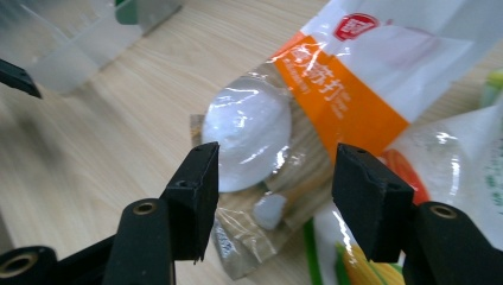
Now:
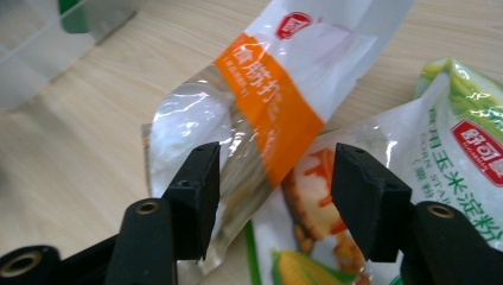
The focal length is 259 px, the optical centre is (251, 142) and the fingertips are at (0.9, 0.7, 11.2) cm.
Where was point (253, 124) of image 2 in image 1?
[315, 121]
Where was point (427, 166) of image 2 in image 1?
[497, 175]
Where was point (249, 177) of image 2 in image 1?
[314, 172]
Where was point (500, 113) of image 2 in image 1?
out of view
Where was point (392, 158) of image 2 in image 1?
[464, 164]
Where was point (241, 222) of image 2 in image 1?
[304, 215]
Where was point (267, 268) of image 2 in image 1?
[330, 260]
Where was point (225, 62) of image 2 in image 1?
[282, 59]
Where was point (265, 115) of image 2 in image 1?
[329, 113]
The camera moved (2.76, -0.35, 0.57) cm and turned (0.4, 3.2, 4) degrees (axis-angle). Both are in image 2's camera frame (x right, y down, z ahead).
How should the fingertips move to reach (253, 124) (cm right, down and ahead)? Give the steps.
Match in image 1: (315, 121)
Lens distortion: small
With the camera's turn undone = (315, 121) rotated by (-0.4, -3.2, -4) degrees = (298, 119)
Disparity in x = 298 − 253 = 45 px
Pixels from centre = 298 − 251 = 47 px
Depth = (focal length × move right − pixels from centre × move ahead) ÷ disparity = (259 × 2.76 − 47 × 0.57) ÷ 45 = (714.84 − 26.79) ÷ 45 = 688.05 ÷ 45 = 15.3 cm
Right of the camera = (x − centre x) × depth ÷ focal length = (253 − 251) × 15.3 ÷ 259 = 0.1 cm
Down from the camera = (y − centre y) × depth ÷ focal length = (124 − 142) × 15.3 ÷ 259 = -1.1 cm
Offset = (right, down, depth) − fingertips = (0.1, -1.1, 15.3) − (0.9, 0.7, 11.2) = (-0.8, -1.8, 4.1) cm
Would closing now pinch that exact spot? no
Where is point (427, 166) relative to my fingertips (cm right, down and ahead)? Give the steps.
Match in image 1: (497, 175)
Lens distortion: small
With the camera's turn undone = (497, 175) rotated by (-0.4, -3.2, -4) degrees = (473, 159)
Disparity in x = 473 − 427 = 46 px
Pixels from centre = 473 − 251 = 222 px
Depth = (focal length × move right − pixels from centre × move ahead) ÷ disparity = (259 × 2.76 − 222 × 0.57) ÷ 46 = (714.84 − 126.54) ÷ 46 = 588.3 ÷ 46 = 12.8 cm
Right of the camera = (x − centre x) × depth ÷ focal length = (427 − 251) × 12.8 ÷ 259 = 8.7 cm
Down from the camera = (y − centre y) × depth ÷ focal length = (166 − 142) × 12.8 ÷ 259 = 1.2 cm
Offset = (right, down, depth) − fingertips = (8.7, 1.2, 12.8) − (0.9, 0.7, 11.2) = (7.8, 0.5, 1.6) cm
Would closing now pinch that exact spot? no
